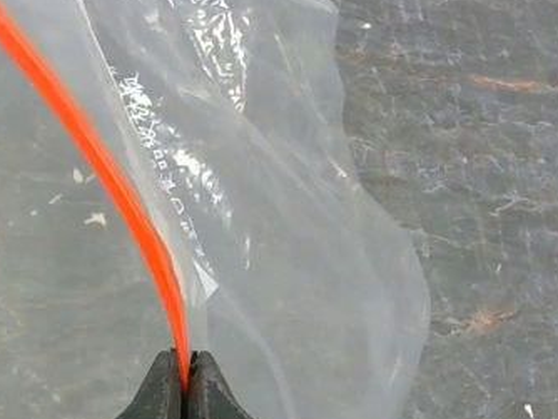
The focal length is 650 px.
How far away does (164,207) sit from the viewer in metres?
0.352

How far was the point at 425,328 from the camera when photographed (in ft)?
1.239

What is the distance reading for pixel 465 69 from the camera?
0.468 m

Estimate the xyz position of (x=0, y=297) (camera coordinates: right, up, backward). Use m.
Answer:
(-0.129, -0.041, -0.288)

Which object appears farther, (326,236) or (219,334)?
(326,236)

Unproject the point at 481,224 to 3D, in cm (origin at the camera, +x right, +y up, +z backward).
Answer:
(12.4, -1.1, -42.3)

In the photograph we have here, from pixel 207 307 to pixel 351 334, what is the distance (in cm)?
8.1

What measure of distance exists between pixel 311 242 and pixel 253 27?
0.138 m

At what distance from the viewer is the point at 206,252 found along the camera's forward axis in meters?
0.347

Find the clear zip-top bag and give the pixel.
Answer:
[279, 217]

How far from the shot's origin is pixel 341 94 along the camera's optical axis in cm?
41.7

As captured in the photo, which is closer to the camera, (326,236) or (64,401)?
(64,401)

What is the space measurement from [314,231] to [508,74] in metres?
0.202

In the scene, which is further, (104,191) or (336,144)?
(336,144)

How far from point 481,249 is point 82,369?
25.2 cm

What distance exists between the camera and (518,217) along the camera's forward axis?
0.437 m

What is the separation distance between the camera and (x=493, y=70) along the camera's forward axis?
47.8cm

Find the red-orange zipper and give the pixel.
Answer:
[77, 132]

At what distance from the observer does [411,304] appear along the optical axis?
0.380 meters
